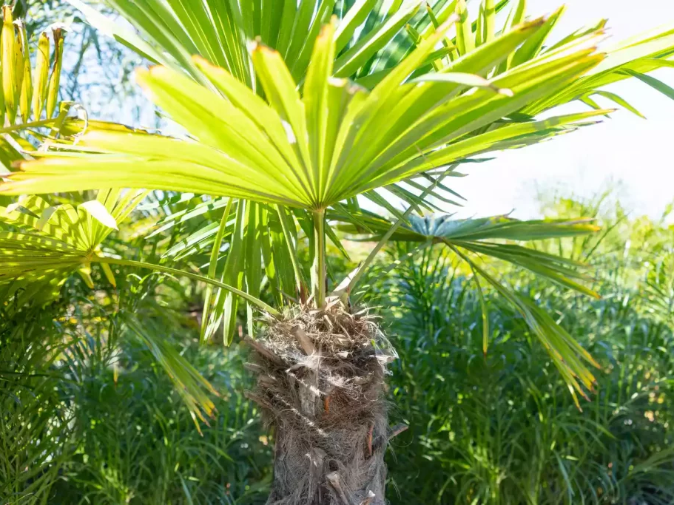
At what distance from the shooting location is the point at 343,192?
3.11ft

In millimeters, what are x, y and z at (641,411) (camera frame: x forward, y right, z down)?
(2060, 994, 519)

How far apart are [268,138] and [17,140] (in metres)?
0.82

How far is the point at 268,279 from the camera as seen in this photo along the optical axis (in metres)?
1.39

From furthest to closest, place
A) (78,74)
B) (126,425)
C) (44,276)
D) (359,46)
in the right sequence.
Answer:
(78,74) > (126,425) > (44,276) > (359,46)

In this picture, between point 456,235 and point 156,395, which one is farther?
point 156,395

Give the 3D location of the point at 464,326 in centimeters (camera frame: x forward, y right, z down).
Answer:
(200, 41, 24)

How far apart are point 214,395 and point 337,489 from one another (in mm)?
1098

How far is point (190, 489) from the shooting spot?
1.84 meters

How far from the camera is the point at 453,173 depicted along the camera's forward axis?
128 cm

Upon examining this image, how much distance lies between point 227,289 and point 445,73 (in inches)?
23.8

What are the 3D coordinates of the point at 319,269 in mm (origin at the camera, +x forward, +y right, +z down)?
(1042, -29, 28)

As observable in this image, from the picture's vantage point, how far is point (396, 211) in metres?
1.30

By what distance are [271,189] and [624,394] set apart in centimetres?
166

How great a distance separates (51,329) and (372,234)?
0.87m

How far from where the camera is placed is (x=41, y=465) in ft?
4.84

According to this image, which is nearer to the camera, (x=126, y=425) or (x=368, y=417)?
(x=368, y=417)

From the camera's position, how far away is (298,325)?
104 cm

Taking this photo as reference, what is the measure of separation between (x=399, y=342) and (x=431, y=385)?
0.18 m

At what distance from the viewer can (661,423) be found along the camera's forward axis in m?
2.08

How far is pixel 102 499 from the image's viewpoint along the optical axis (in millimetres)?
1783

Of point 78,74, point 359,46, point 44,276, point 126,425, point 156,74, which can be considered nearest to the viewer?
point 156,74

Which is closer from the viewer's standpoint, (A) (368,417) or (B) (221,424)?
(A) (368,417)
